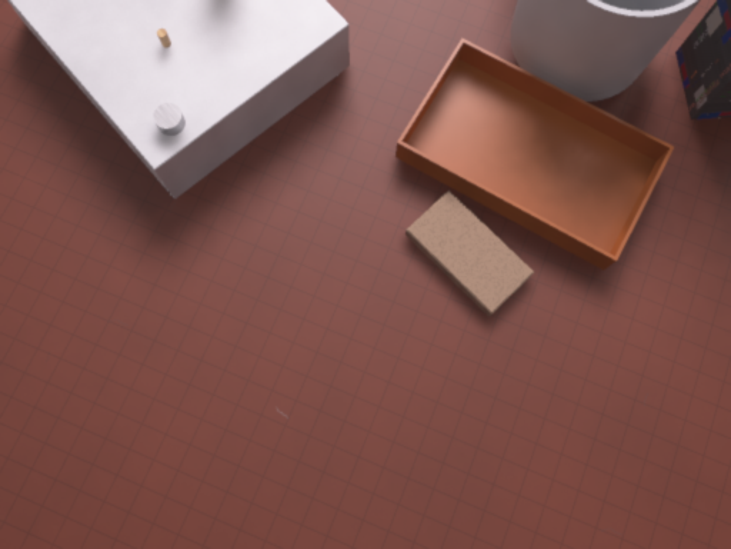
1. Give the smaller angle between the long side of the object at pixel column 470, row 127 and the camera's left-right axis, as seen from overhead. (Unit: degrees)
Approx. 30 deg
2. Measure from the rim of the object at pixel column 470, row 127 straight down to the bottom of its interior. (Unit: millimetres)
Approx. 18 millimetres
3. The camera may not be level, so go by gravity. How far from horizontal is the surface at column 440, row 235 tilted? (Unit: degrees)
Approx. 0 deg
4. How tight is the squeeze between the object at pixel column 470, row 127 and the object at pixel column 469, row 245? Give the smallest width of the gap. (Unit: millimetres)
Approx. 6 millimetres
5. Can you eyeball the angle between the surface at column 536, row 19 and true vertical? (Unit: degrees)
Approx. 2 deg
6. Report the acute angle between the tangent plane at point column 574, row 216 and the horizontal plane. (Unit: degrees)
Approx. 0 deg
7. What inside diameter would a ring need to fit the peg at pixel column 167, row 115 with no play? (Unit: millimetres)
Approx. 15 millimetres
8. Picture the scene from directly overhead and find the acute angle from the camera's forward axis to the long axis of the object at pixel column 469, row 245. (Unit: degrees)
Approx. 47 deg
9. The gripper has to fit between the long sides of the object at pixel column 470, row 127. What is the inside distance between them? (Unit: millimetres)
Approx. 75 millimetres
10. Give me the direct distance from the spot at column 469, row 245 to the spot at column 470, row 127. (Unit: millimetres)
Approx. 77 millimetres
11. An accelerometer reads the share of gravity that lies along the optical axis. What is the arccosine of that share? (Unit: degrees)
Approx. 15 deg
